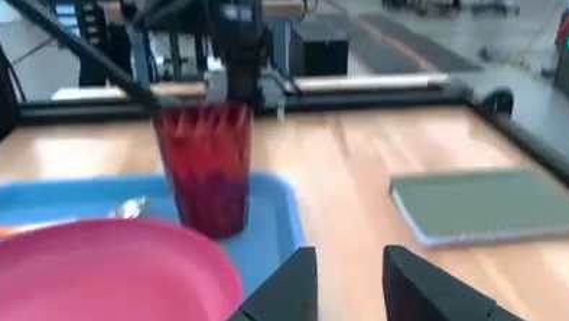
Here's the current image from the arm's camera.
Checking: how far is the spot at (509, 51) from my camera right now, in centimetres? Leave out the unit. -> 394
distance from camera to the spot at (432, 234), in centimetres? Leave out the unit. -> 43
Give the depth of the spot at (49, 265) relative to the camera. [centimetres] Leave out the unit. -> 39
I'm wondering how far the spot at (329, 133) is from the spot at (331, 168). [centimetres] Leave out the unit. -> 11
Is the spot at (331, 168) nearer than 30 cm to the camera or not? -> No
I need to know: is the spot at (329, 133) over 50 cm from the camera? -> Yes
